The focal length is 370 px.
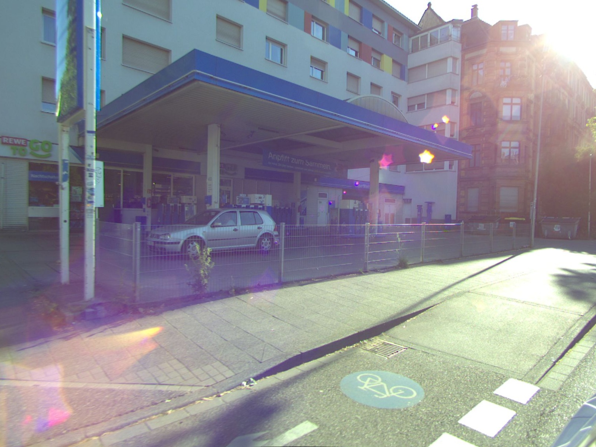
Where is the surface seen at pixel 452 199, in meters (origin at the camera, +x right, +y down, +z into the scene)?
(13.81, -2.06, 32.89)

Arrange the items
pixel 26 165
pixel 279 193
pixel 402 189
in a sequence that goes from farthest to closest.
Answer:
1. pixel 402 189
2. pixel 279 193
3. pixel 26 165

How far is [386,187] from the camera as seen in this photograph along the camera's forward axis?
3352cm

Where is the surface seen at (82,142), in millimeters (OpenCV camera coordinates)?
(-9470, -3439, 16237)

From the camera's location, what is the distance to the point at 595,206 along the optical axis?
25.6 m

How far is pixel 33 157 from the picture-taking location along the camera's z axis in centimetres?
1557

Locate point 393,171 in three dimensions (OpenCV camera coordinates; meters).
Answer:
(8.90, -4.68, 34.22)

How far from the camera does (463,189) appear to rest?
109 feet

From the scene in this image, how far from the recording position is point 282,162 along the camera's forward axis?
50.9 ft

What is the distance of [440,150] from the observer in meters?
18.4

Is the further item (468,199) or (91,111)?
(468,199)

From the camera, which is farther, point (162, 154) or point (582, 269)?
point (162, 154)

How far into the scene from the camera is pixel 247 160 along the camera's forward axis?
23014mm

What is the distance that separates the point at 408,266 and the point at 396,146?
10159 millimetres

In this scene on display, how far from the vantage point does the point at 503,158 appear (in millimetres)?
30228

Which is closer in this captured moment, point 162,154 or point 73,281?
point 73,281

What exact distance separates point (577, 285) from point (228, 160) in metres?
18.1

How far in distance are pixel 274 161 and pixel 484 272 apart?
30.0 feet

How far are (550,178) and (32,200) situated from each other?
3274 centimetres

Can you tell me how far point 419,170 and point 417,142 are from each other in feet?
64.4

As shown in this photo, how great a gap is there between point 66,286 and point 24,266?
3.26 meters

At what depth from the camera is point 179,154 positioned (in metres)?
20.0

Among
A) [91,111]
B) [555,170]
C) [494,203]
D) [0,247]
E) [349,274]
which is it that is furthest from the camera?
[494,203]
